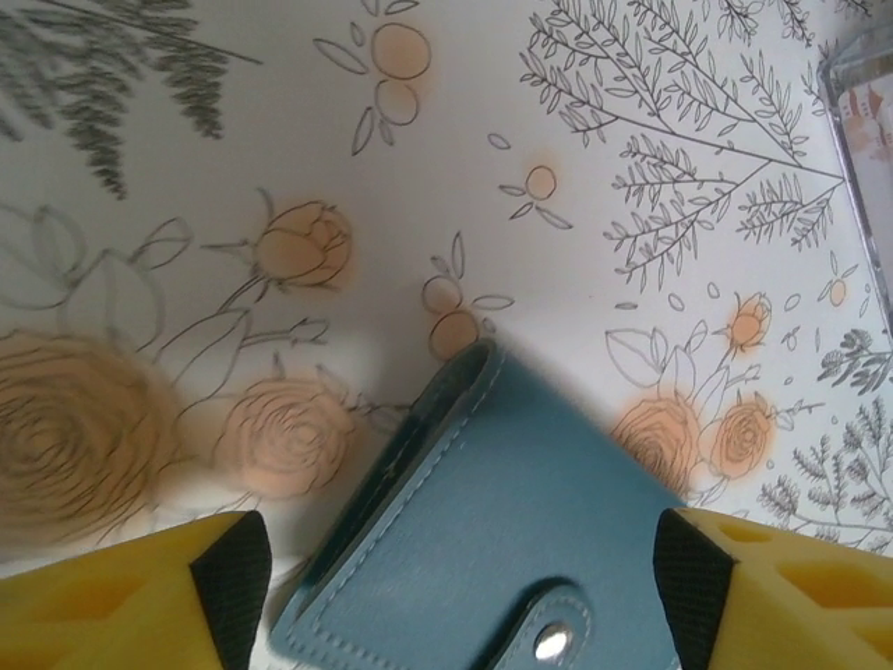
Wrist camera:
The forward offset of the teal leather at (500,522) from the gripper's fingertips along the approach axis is 1.7 cm.
